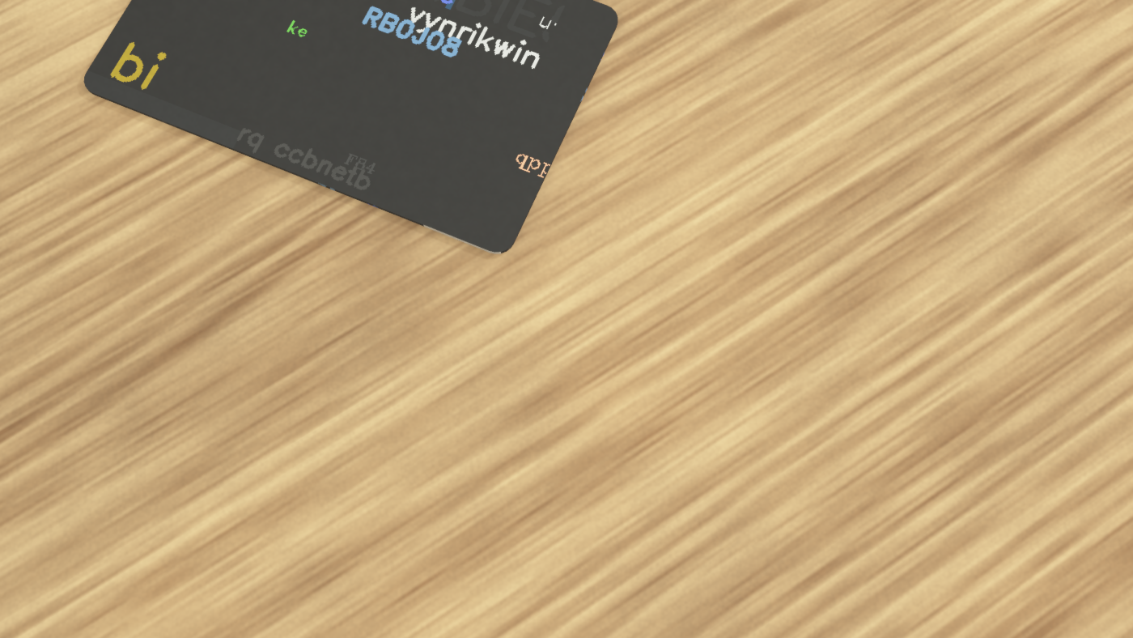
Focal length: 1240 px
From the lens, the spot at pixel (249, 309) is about 8.4 inches away.
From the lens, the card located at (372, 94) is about 8.9 inches away.
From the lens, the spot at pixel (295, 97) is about 8.9 inches away.
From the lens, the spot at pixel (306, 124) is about 8.8 inches away.
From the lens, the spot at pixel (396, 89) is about 8.9 inches away.
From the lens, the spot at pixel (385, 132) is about 8.8 inches away.
